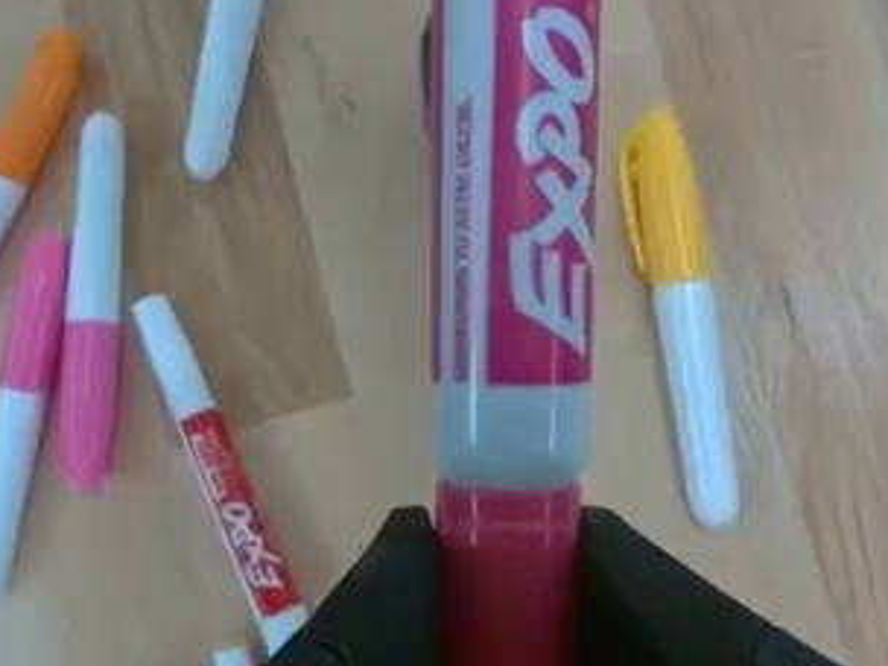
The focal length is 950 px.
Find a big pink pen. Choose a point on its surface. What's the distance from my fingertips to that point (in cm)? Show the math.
Where the fingertips would meet: at (505, 542), depth ≈ 10.9 cm
Big pink pen: at (515, 170), depth ≈ 9.3 cm
Forward = object depth - fingertip depth = 9.3 - 10.9 = -1.6 cm
Right of the fingertips ≈ -0.1 cm
Down from the fingertips ≈ -3.9 cm
Total distance = √(forward² + right² + down²) = √((-1.6)² + (-0.1)² + (-3.9)²) = 4.2 cm
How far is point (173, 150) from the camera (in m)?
0.23
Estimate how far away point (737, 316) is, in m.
0.20
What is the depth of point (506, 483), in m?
0.10
